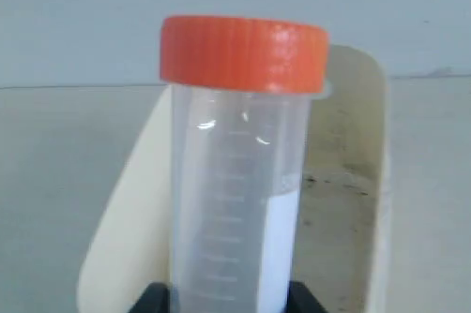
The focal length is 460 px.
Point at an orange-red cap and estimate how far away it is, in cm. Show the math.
Location: (245, 52)
Endpoints: (241, 91), (246, 17)
Size in the image = sqrt((246 - 241)^2 + (91 - 17)^2) = 74 px
True size ≈ 1.3 cm
Distance = focal length * true size / size in the image = 460 * 1.3 / 74 = 8.1 cm
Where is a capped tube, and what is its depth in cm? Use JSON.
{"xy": [243, 203], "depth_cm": 9.2}
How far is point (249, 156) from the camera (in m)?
0.090
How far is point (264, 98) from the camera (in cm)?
8.8
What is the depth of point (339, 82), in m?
0.358
